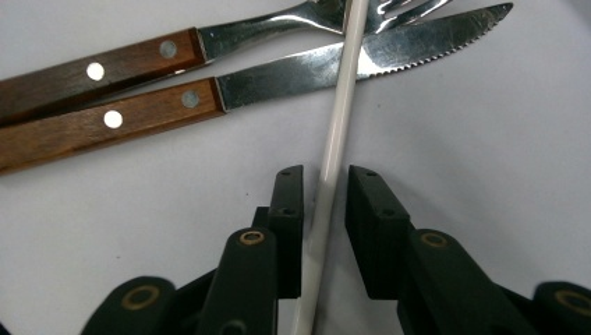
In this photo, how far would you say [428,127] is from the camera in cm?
10.6

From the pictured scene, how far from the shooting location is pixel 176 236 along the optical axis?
0.363ft

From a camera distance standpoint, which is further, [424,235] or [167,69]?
[167,69]

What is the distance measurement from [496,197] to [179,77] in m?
0.12

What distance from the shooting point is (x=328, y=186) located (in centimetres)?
9.8

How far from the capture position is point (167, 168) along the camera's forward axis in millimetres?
111

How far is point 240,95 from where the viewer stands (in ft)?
0.35

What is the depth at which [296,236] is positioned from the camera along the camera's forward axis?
7.1 cm

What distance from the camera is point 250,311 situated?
49 millimetres

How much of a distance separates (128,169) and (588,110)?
16.3cm

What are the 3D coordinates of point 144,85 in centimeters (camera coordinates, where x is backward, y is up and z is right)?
(-10.9, 3.0, -5.5)

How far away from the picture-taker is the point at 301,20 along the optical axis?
10.7cm

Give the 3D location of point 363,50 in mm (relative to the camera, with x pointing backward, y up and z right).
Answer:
(-104, 40, 23)

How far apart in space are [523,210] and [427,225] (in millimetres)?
33

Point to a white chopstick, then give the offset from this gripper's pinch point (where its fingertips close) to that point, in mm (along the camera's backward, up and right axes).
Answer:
(335, 140), offset (8, 16, 5)

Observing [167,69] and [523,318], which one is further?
[167,69]

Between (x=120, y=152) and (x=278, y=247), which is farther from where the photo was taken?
(x=120, y=152)

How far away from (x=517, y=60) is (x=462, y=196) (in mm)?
50
